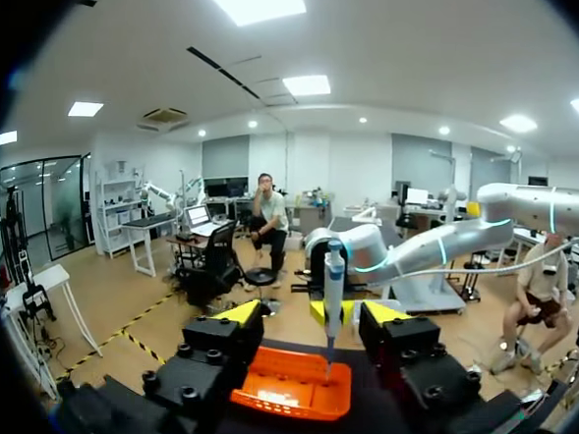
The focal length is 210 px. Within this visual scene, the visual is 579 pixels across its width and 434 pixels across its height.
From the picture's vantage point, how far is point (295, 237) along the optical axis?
3696 mm

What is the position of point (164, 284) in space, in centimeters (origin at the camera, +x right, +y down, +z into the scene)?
(-167.2, 85.9, 230.1)

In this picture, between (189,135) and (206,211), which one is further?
(189,135)

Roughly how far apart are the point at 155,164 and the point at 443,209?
722.1cm

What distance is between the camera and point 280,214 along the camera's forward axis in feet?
8.249

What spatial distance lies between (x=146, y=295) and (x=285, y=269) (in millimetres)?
1953

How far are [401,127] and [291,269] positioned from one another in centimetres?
377.7

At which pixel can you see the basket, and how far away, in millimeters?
[279,398], 356 millimeters

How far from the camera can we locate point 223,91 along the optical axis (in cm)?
262.2

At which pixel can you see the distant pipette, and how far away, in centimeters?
(333,274), 24.5 centimeters

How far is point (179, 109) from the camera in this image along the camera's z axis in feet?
9.816

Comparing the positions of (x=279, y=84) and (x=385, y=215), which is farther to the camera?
(x=385, y=215)

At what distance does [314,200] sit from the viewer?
12.902ft

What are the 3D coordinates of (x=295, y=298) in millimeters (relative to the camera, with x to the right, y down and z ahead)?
(54, 898, 2165)

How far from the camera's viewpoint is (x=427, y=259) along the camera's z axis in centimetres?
43.1

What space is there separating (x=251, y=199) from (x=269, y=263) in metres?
2.336

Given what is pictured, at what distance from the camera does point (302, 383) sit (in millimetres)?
405

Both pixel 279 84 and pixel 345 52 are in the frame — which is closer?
pixel 345 52

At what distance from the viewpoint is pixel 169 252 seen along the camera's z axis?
3.431 metres
